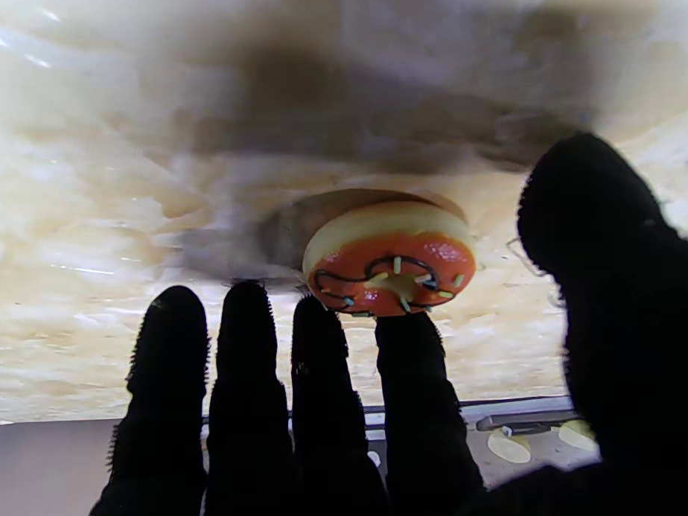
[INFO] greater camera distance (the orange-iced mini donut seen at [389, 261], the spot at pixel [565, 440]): The spot at pixel [565, 440]
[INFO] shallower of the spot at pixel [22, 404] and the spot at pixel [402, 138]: The spot at pixel [402, 138]
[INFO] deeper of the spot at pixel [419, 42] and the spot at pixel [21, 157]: The spot at pixel [21, 157]
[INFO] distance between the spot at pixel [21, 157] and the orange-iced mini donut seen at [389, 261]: 3.4 inches
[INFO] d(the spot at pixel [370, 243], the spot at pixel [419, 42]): 1.9 inches
